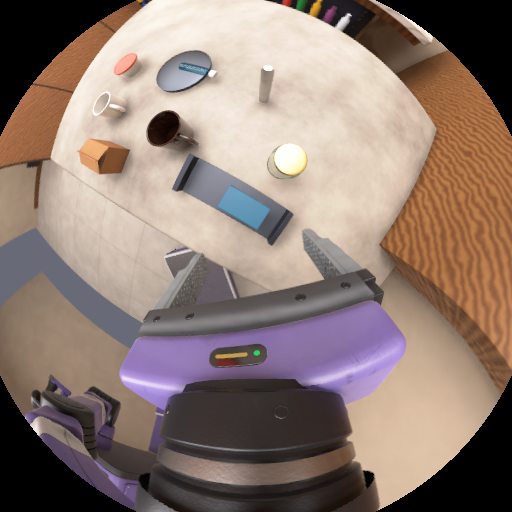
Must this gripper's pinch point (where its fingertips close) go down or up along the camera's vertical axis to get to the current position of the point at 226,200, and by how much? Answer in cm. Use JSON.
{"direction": "up", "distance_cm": 12.1}

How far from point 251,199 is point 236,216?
0.053 metres

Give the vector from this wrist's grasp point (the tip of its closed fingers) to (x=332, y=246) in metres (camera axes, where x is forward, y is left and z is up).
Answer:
(-0.062, -0.062, 0.002)

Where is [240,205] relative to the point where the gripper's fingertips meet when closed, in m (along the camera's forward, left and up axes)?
(0.189, 0.033, 0.109)

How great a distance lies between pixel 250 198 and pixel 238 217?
0.172 feet

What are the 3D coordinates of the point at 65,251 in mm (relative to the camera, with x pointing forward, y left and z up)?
(1439, 2968, 70)

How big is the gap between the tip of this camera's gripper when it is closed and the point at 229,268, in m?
0.338

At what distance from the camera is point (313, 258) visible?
150 millimetres

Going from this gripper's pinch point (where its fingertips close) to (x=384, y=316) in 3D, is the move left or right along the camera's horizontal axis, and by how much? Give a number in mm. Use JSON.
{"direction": "right", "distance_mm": 46}

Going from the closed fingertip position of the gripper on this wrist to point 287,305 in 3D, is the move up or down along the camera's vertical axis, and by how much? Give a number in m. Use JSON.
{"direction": "down", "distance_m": 0.025}

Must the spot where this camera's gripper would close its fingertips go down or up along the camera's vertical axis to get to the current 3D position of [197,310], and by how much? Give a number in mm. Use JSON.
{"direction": "down", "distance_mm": 31}

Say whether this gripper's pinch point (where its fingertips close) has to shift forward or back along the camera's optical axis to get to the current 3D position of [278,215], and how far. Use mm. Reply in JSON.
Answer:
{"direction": "forward", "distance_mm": 259}

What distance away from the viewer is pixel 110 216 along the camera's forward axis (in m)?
1.303

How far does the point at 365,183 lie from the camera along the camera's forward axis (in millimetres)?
402

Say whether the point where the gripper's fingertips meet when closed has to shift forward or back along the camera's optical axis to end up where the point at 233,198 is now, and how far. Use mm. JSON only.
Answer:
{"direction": "forward", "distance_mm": 182}

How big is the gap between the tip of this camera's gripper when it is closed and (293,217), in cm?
30.0

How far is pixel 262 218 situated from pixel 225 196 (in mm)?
99

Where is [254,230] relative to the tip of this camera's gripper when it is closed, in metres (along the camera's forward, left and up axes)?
(0.275, 0.001, 0.064)

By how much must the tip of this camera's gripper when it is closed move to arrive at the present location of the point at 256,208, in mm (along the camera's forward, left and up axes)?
(193, -4, 103)

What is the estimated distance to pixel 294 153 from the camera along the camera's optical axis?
27.6 centimetres
